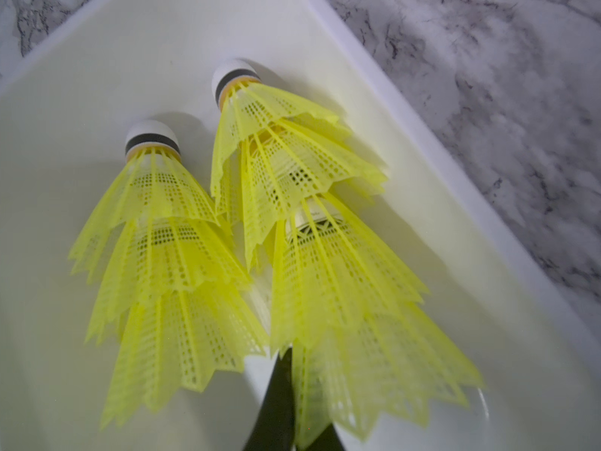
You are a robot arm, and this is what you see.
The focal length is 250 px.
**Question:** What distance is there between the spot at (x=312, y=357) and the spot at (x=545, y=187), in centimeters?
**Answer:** approx 13.3 cm

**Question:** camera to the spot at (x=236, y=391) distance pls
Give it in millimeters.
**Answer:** About 130 mm from the camera.

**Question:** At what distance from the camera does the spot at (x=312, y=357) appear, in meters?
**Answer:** Close to 0.076 m.

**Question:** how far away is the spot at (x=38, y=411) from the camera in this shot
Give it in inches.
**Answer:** Looks like 3.5 in.

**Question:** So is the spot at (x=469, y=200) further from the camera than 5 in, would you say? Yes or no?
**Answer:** No

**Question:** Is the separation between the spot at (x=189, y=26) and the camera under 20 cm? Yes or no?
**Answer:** Yes

